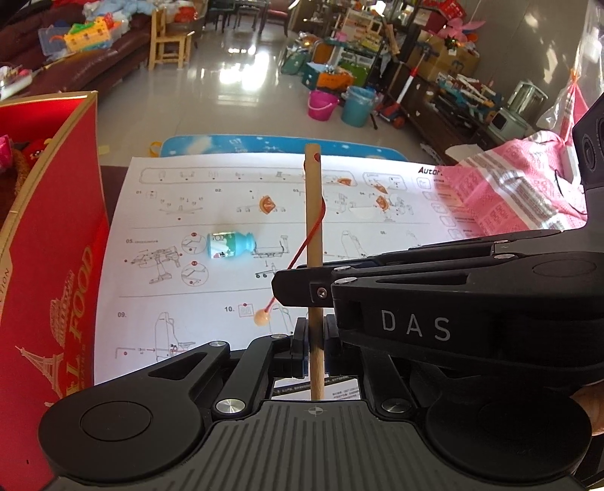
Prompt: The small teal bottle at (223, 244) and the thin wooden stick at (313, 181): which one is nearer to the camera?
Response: The thin wooden stick

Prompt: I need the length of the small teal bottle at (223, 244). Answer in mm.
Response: Approx. 62 mm

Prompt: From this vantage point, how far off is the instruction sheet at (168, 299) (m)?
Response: Approx. 0.305 m

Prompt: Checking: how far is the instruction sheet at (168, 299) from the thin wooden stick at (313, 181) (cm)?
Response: Approx. 25.7 cm

